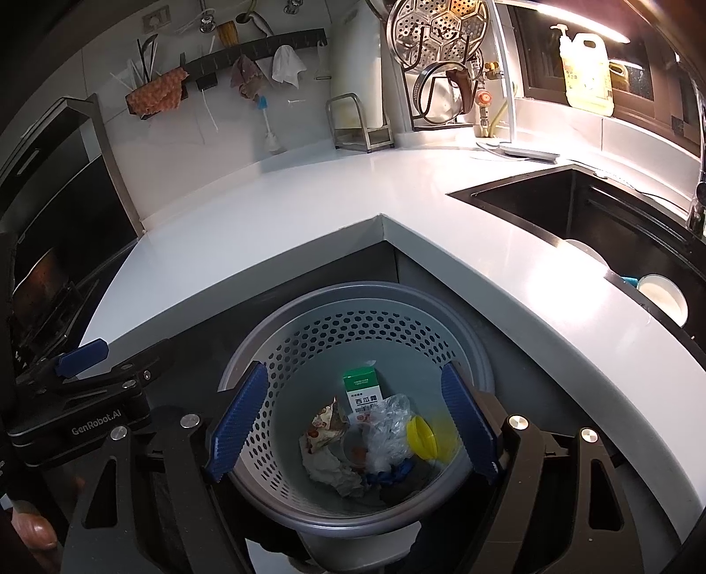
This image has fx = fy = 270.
(1) Which is nearer in depth, the surface at (314, 160) or the surface at (395, 485)? Tell me briefly.
Solution: The surface at (395, 485) sits closer.
(2) Which is nearer in depth, the surface at (346, 251) or the surface at (196, 141)? Tell me briefly.
Solution: The surface at (346, 251) sits closer.
(3) Which is nearer in depth, the surface at (270, 149) or the surface at (242, 301)? Tell me briefly.
Solution: The surface at (242, 301) sits closer.
(4) Say the depth of the surface at (306, 282). In millimetres, please. Tell me briefly.
Solution: Depth: 323 millimeters.
